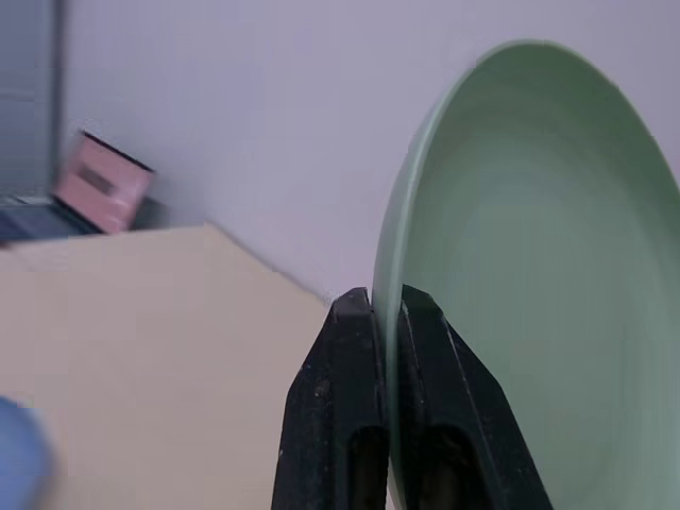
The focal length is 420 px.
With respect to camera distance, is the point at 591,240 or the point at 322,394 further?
the point at 591,240

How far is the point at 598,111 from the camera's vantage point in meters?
0.154

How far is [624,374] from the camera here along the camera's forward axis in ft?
0.560

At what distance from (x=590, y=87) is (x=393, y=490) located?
14.8cm

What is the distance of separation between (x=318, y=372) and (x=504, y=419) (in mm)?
29

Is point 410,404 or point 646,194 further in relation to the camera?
point 646,194

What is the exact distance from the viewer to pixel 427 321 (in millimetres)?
74

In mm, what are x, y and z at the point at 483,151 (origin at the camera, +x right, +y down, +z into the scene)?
(47, -32, 131)

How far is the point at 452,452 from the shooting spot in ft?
0.200

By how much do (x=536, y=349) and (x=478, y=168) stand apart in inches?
2.58

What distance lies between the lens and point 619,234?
17.6cm

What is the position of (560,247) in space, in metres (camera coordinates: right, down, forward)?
(0.086, -0.003, 0.158)

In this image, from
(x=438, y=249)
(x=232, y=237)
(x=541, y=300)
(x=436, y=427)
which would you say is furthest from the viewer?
(x=232, y=237)

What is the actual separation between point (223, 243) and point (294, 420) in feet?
2.772

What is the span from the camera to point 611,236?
17.4cm

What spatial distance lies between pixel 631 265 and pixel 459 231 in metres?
0.107

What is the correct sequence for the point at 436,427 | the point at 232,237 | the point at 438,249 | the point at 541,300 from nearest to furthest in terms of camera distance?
the point at 436,427 < the point at 438,249 < the point at 541,300 < the point at 232,237

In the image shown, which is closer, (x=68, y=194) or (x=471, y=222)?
(x=471, y=222)

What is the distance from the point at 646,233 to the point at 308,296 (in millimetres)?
633

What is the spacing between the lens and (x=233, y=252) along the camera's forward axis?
850mm

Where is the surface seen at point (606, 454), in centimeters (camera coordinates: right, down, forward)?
(10.2, 7.5, 15.6)

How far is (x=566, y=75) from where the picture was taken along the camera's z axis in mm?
138

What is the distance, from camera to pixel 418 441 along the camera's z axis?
0.203 feet
